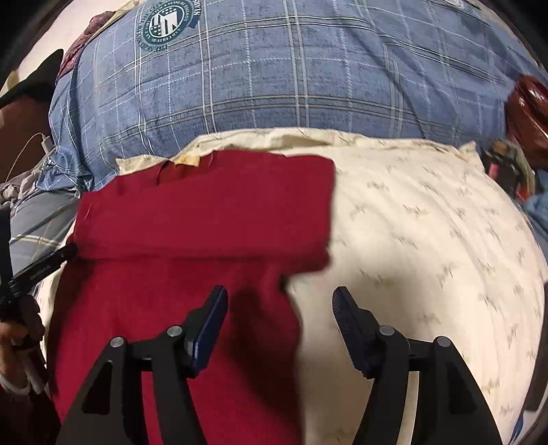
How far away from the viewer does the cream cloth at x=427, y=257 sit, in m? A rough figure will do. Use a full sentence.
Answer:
The cream cloth at x=427, y=257 sits 0.15 meters from the camera.
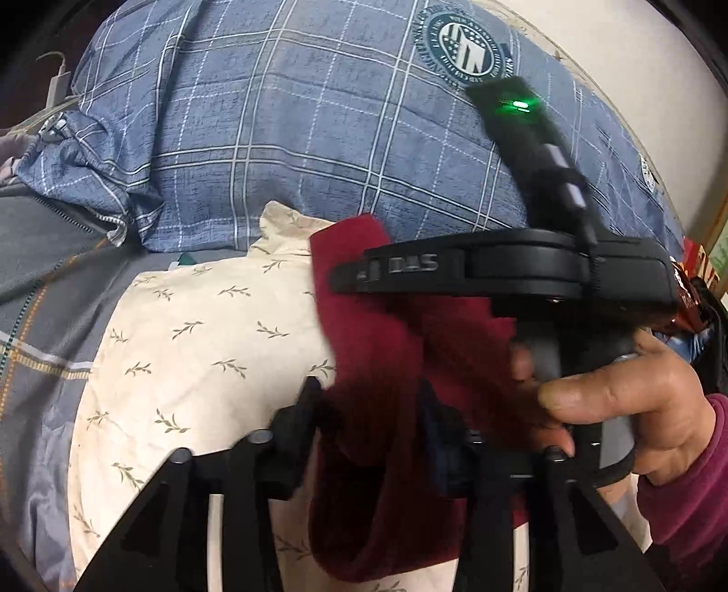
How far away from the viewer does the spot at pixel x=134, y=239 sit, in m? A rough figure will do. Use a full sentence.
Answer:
The spot at pixel x=134, y=239 sits 0.23 meters from the camera.
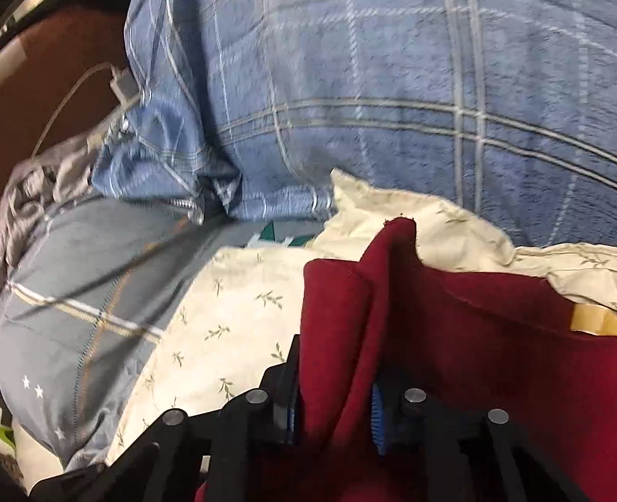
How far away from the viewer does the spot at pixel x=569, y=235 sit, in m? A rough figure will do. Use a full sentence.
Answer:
The spot at pixel x=569, y=235 sits 0.13 meters from the camera.
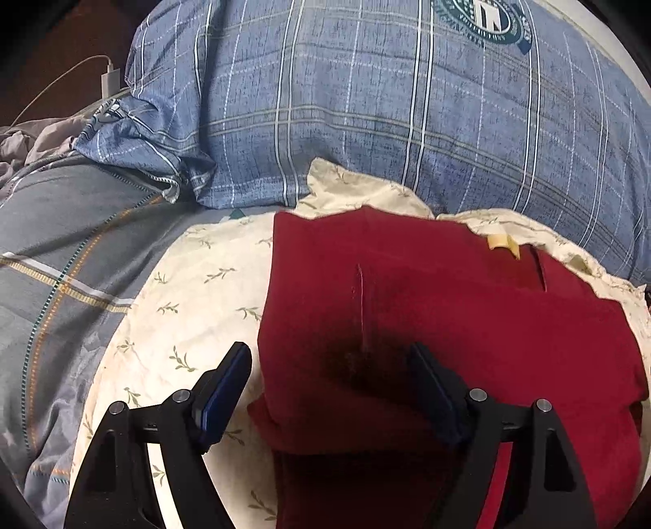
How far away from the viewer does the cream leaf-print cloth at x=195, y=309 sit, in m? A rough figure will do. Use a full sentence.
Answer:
The cream leaf-print cloth at x=195, y=309 sits 0.16 meters from the camera.
